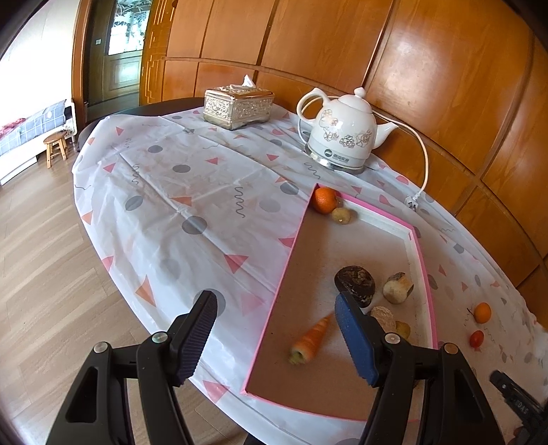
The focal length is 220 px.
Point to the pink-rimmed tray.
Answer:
(426,270)

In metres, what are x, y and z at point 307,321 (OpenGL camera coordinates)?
(0.031, -0.092, -0.185)

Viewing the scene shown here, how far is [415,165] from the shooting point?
46.6 cm

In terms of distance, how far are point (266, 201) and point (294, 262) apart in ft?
0.367

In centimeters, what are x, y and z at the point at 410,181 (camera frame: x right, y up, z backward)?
(34.9, 11.1, -47.4)

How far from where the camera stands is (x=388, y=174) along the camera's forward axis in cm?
49.5

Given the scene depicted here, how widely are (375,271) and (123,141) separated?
530mm

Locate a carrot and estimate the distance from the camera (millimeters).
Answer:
(311,340), 158 millimeters

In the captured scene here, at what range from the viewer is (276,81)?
608mm

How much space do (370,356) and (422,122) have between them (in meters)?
0.567

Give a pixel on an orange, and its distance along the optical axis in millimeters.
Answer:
[324, 200], 295 millimeters

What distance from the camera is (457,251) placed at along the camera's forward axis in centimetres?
34.0

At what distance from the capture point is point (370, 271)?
251 mm

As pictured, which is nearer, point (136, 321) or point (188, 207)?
point (136, 321)

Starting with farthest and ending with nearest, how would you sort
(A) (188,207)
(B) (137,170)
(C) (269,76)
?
(C) (269,76)
(B) (137,170)
(A) (188,207)

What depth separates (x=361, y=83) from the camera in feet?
1.506

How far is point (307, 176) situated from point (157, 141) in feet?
1.036

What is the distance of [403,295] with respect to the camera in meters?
0.205

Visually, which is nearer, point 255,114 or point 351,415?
point 351,415

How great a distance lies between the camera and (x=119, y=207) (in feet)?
0.784
